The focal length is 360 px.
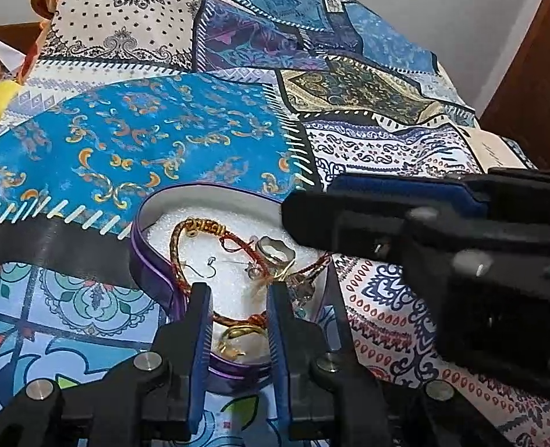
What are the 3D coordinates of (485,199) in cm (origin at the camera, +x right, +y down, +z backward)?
(7.1, -0.7, -10.5)

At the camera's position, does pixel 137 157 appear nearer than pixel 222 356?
No

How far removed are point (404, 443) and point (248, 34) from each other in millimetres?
599

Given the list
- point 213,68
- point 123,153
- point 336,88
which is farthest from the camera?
point 213,68

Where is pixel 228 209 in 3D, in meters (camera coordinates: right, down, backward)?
(-0.024, -0.007, -0.188)

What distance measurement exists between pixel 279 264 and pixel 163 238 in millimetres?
57

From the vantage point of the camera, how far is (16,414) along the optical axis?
0.172 feet

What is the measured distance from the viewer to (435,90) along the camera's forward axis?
61.1 centimetres

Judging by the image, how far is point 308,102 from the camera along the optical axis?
1.232 feet

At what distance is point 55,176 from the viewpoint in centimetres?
17.4

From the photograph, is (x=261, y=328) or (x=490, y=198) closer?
(x=490, y=198)

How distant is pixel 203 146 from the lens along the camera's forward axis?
24.2cm

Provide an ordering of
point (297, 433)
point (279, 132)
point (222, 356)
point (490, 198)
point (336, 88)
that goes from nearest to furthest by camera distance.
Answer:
point (297, 433) < point (490, 198) < point (222, 356) < point (279, 132) < point (336, 88)

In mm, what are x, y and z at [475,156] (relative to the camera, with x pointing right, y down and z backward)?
(188, -59, -293)

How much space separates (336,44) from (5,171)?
608 mm

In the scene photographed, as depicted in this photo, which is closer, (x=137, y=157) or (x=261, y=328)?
(x=261, y=328)

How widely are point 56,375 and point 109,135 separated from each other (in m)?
0.15

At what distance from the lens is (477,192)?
0.11 m

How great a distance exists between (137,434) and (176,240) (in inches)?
4.27

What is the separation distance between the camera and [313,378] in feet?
0.26

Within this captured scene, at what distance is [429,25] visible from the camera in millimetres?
1494

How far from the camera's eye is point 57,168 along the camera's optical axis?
0.18 m

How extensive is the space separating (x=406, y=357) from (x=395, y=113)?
0.31 meters
